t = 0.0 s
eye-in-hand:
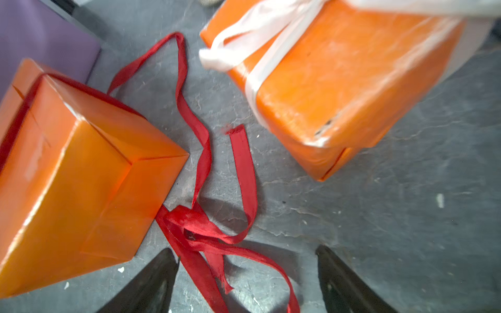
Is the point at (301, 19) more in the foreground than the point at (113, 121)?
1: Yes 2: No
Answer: 1: Yes
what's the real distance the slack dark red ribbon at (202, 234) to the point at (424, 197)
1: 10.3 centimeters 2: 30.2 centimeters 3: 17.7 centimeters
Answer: 3: 17.7 centimeters
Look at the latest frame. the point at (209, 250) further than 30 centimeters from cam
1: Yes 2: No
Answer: 2: No
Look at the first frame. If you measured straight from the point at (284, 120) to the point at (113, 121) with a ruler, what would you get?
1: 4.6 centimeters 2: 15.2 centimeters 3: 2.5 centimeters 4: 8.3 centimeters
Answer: 2: 15.2 centimeters
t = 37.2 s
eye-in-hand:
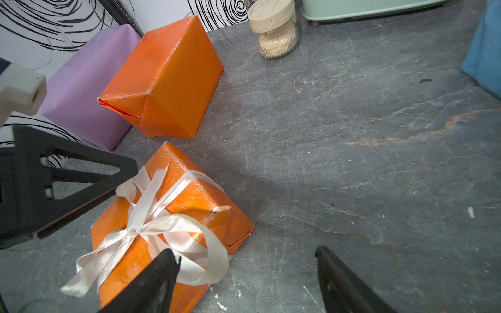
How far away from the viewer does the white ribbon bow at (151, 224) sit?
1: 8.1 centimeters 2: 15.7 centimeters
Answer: 2: 15.7 centimeters
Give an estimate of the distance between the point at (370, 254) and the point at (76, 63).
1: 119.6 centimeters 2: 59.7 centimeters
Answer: 2: 59.7 centimeters
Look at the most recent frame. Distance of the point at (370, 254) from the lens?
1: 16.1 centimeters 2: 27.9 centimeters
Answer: 1: 16.1 centimeters
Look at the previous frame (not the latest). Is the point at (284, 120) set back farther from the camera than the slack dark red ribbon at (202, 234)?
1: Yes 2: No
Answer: 2: No
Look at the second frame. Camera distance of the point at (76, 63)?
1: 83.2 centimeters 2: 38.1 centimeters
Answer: 2: 38.1 centimeters
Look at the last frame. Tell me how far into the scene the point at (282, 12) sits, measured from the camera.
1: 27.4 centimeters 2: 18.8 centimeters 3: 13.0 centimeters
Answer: 1: 27.4 centimeters
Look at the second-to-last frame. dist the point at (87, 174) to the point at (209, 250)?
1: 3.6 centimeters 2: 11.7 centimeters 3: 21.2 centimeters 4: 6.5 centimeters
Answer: 2: 11.7 centimeters
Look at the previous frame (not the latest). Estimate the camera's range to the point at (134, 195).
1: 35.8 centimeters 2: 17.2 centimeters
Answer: 2: 17.2 centimeters
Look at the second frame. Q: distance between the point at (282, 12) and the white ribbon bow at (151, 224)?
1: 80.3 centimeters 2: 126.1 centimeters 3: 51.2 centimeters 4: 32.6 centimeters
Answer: 4: 32.6 centimeters
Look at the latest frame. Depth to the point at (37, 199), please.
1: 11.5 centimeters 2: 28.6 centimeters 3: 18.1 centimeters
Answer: 1: 11.5 centimeters
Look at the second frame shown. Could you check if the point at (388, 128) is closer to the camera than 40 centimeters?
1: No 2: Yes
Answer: 2: Yes
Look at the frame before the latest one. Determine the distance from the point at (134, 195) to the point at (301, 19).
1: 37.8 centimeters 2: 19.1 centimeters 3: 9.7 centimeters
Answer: 2: 19.1 centimeters
